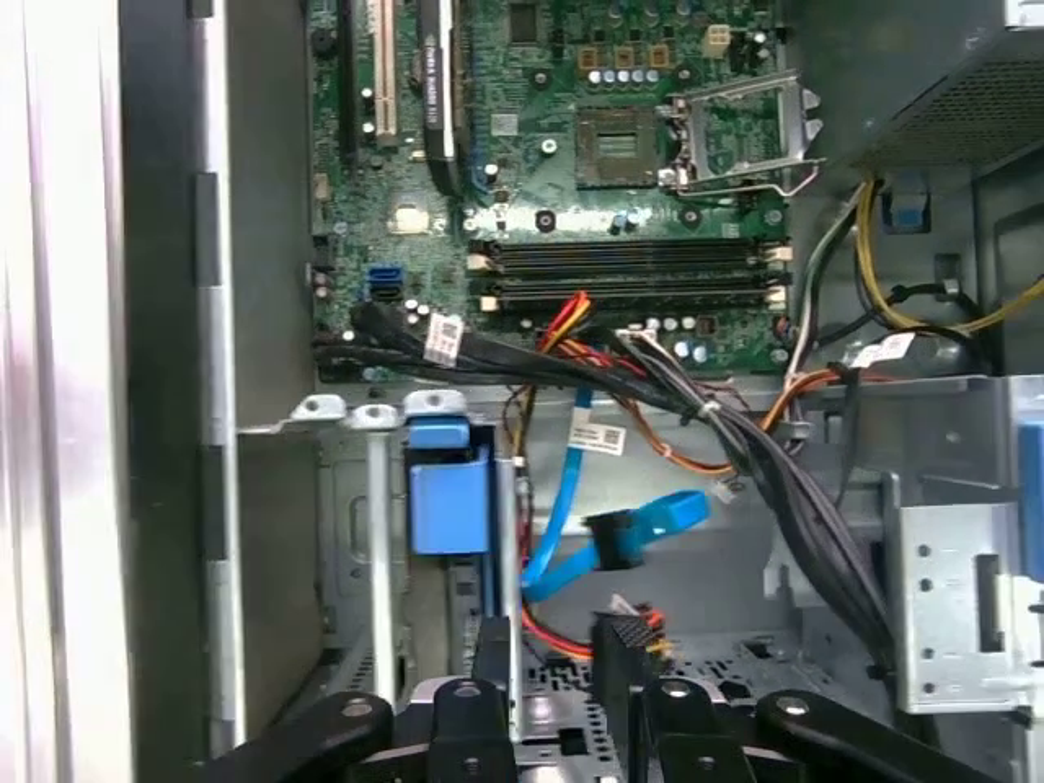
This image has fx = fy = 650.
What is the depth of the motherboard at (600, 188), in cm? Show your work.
True span ~ 23.6 cm
Opposite edges: (314, 188), (785, 188)
Span in pixels = 785 - 314 = 471 px
Distance from the camera = focal length * true span / span in pixels = 650 * 23.6 / 471 = 32.6 cm
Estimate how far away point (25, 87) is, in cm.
34.9
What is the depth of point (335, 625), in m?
0.340
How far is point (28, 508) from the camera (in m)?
0.347
